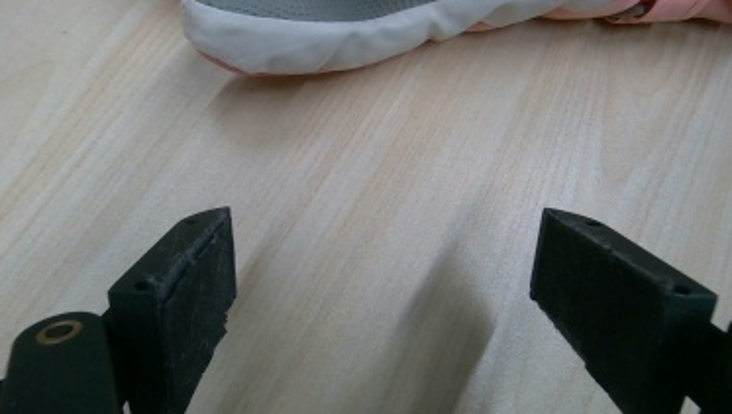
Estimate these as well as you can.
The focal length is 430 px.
(1) Of pixel (50, 275) and pixel (220, 112), which lies nearer to the camera?
Solution: Pixel (50, 275)
(2) Estimate the camera's range to pixel (258, 210).
Solution: About 11.9 centimetres
(3) How far does pixel (473, 91) lie from the point of view of this shot?
Solution: About 14.2 centimetres
(4) At what distance from the camera does pixel (179, 10) appear?
Solution: About 13.6 centimetres
(5) Work out how far pixel (570, 65) is from the camera's viewpoint.
Solution: About 15.1 centimetres
